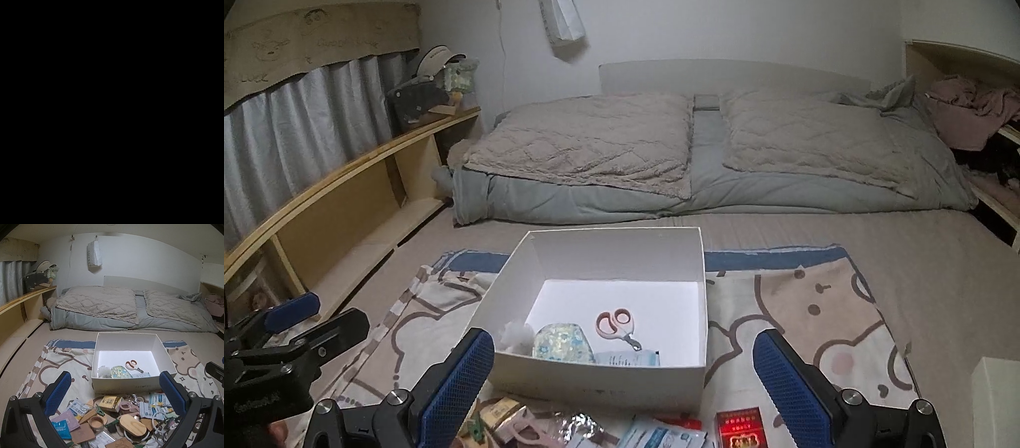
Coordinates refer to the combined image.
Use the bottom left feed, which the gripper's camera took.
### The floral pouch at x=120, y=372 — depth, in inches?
16.9 inches or so.

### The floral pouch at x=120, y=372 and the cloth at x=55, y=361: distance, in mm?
About 324 millimetres.

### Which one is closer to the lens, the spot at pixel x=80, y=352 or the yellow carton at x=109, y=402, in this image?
The nearer one is the yellow carton at x=109, y=402.

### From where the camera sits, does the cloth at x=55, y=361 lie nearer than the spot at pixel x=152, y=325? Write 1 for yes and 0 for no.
1

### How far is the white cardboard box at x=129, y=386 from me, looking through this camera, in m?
Looks like 0.333 metres.

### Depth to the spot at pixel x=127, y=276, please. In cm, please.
It's 105.1 centimetres away.

